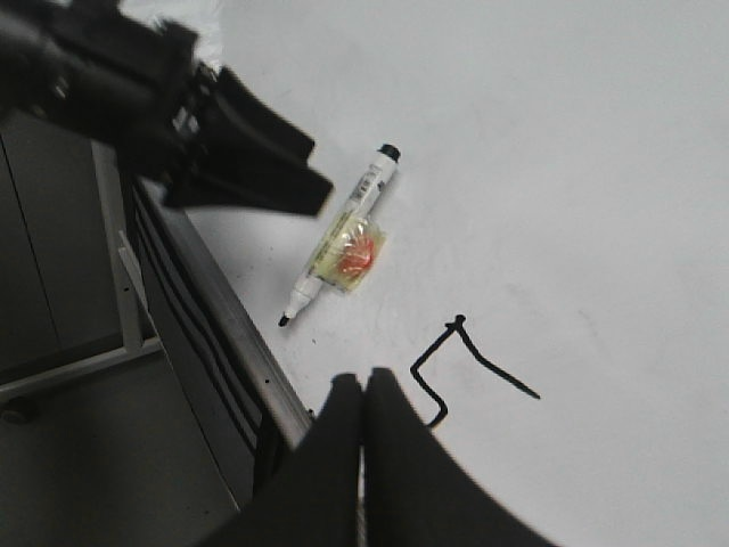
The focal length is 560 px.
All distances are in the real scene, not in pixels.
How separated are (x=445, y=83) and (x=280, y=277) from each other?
0.170 m

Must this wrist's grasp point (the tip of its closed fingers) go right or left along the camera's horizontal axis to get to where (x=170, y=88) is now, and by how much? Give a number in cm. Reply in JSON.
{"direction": "left", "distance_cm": 8.1}

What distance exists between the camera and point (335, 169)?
0.391 m

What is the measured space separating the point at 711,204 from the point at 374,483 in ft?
0.811

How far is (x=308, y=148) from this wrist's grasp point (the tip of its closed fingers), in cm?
17.5

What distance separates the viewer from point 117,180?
947 millimetres

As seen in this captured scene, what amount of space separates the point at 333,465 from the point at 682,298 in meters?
0.233

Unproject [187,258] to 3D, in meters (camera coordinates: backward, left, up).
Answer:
(-0.432, 0.141, 0.003)

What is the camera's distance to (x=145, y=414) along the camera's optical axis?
125.1 centimetres

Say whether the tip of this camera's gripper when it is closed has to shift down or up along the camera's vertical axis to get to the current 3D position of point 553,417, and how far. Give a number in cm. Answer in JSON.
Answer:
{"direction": "down", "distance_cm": 4.3}

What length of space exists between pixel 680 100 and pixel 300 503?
0.296 m

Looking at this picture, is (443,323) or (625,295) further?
(443,323)

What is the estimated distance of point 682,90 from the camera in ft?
0.942

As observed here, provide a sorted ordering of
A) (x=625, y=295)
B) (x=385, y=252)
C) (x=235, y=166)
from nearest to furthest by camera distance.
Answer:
(x=235, y=166) < (x=625, y=295) < (x=385, y=252)

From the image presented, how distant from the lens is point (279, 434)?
1.134 feet

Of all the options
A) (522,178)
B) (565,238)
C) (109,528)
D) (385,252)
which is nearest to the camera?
(565,238)

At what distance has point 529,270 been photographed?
0.297m

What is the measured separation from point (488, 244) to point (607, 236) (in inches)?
2.43

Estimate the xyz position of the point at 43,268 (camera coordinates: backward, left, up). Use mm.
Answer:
(-1057, 611, -13)

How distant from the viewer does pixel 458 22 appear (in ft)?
1.239

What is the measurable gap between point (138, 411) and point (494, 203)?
1168 mm

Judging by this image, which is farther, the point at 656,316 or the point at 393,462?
the point at 656,316

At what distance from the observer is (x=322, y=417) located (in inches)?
3.60

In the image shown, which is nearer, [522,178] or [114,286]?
[522,178]

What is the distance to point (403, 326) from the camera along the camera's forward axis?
325mm

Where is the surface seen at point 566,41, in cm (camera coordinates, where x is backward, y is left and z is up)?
(-33.1, -11.6, 12.9)

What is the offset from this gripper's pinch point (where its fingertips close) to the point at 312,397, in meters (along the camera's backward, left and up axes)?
(-0.222, 0.035, -0.051)
